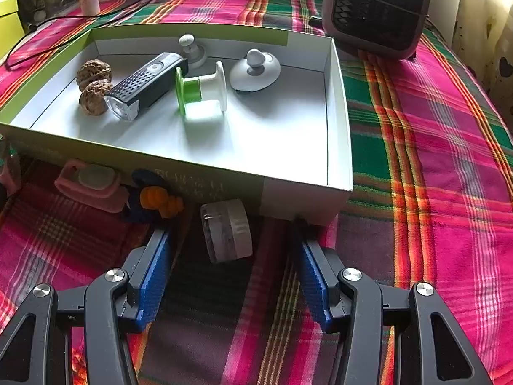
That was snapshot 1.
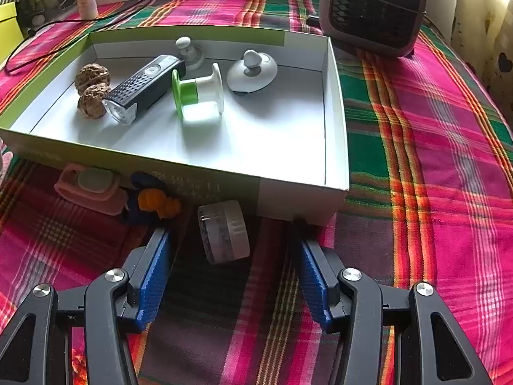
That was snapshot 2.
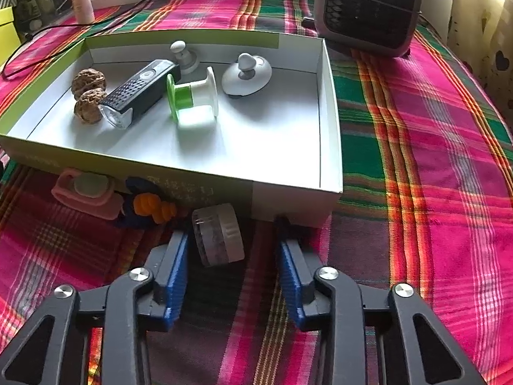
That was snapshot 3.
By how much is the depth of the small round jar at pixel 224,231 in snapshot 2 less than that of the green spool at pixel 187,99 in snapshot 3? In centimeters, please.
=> 6.0 centimetres.
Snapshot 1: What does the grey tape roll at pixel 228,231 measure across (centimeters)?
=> 1.8 centimetres.
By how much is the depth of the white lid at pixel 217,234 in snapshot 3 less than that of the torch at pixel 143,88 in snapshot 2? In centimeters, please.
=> 6.2 centimetres.
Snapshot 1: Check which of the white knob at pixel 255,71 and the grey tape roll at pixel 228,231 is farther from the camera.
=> The white knob.
